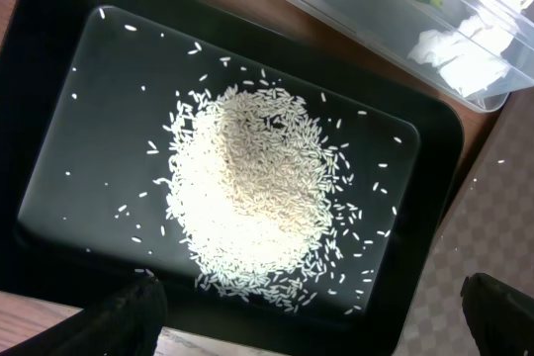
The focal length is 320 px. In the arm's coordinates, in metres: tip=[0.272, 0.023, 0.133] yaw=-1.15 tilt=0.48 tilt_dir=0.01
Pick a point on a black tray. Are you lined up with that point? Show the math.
Black tray: at (46, 270)
Where the gripper would land: (271, 221)
Offset right in the picture ≈ -0.140 m
Offset up in the picture ≈ -0.027 m
Picture right, in the arm's axes = (cos(yaw), sin(yaw)) = (cos(-1.15), sin(-1.15)) = (0.408, -0.913)
Picture up, in the arm's axes = (-sin(yaw), cos(yaw)) = (0.913, 0.408)
Move = offset right × picture right + offset up × picture up = -0.140 × (0.408, -0.913) + (-0.027) × (0.913, 0.408) = (-0.082, 0.117) m
Target = tip + move = (0.272, 0.023) + (-0.082, 0.117) = (0.190, 0.140) m
Distance to move = √((-0.082)² + 0.117²) = 0.143 m
Lined up (within 0.02 m)? 0.143 ≥ 0.02, so no
